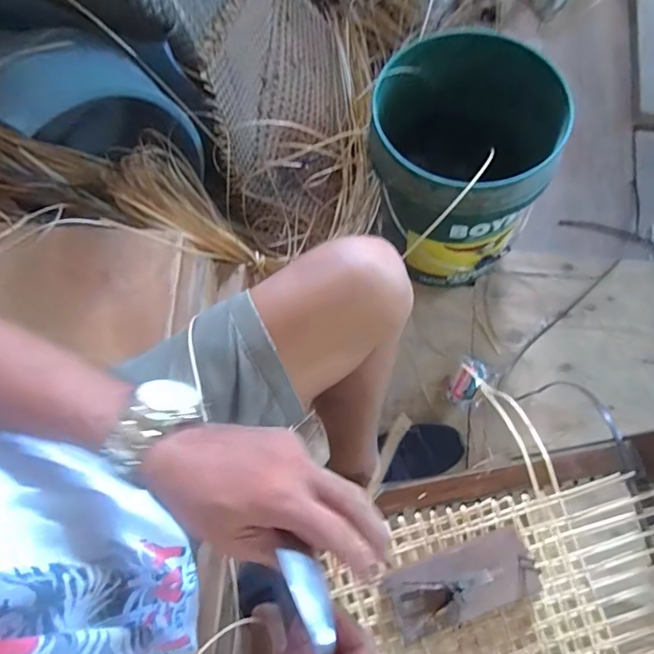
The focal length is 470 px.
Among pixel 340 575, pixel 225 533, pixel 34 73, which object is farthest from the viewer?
pixel 34 73

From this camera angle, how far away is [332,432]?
1.934ft

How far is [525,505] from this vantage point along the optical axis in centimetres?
41.6

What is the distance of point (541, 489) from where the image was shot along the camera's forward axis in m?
0.421

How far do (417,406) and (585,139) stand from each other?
0.690 metres

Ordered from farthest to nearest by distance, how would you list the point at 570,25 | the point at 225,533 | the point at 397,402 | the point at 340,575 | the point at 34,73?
the point at 570,25
the point at 397,402
the point at 34,73
the point at 340,575
the point at 225,533

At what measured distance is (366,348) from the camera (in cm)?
47.3

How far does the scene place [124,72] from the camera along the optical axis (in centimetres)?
69.4

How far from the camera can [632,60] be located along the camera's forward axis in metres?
1.084

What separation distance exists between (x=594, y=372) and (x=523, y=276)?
235 millimetres

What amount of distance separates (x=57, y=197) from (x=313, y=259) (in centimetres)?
50.6

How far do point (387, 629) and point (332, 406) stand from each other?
26.2 centimetres

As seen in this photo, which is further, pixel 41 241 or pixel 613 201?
pixel 613 201

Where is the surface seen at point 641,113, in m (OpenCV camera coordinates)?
(0.695, -0.464, 1.034)

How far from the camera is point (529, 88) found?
0.757 m

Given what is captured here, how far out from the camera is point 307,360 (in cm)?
45.6

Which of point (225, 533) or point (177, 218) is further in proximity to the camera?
point (177, 218)

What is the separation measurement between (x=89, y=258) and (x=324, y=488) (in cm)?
53.4

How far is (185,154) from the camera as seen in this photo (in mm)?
803

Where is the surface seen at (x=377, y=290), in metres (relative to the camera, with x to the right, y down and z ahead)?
(0.050, -0.032, 0.452)

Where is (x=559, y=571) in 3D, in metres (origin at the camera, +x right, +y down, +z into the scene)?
(0.215, 0.227, 0.396)

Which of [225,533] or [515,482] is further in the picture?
[515,482]

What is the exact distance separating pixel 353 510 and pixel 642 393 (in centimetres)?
80.3
